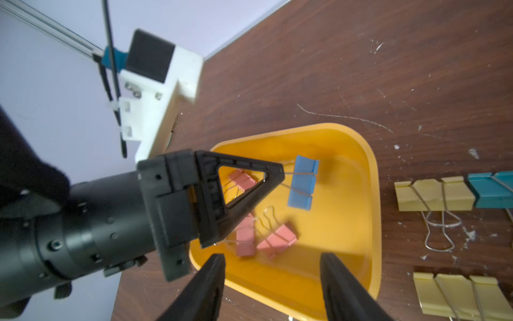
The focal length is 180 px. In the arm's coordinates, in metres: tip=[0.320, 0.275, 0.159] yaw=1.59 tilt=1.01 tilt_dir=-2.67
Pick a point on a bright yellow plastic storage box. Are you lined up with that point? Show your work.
Bright yellow plastic storage box: at (339, 228)
Where the gripper would land if it went straight down: (336, 254)
Offset right in the picture ≈ 0.008 m
Offset up in the picture ≈ 0.027 m
Picture right, in the arm's axes = (cos(yaw), sin(yaw)) = (cos(1.59), sin(1.59)) = (-0.019, 1.000)
Picture up, in the arm's axes = (-sin(yaw), cos(yaw)) = (-1.000, -0.019)
Move = offset right × picture right + offset up × picture up = 0.008 × (-0.019, 1.000) + 0.027 × (-1.000, -0.019) = (-0.027, 0.007) m
Target = tip + move = (0.320, 0.275) + (-0.027, 0.007) = (0.293, 0.282) m
Length of the move = √((-0.027)² + 0.007²) = 0.028 m
Lined up (within 0.02 m)? 0.028 ≥ 0.02, so no
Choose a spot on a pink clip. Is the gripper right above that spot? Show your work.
Pink clip: at (282, 237)
Where the gripper would land if it went straight down: (336, 254)
Offset right in the picture ≈ -0.062 m
Offset up in the picture ≈ 0.017 m
Picture right, in the arm's axes = (cos(yaw), sin(yaw)) = (cos(1.59), sin(1.59)) = (-0.019, 1.000)
Picture up, in the arm's axes = (-sin(yaw), cos(yaw)) = (-1.000, -0.019)
Move = offset right × picture right + offset up × picture up = -0.062 × (-0.019, 1.000) + 0.017 × (-1.000, -0.019) = (-0.016, -0.062) m
Target = tip + move = (0.320, 0.275) + (-0.016, -0.062) = (0.304, 0.213) m
Length of the move = √((-0.016)² + (-0.062)²) = 0.064 m
Lined up (within 0.02 m)? 0.064 ≥ 0.02, so no
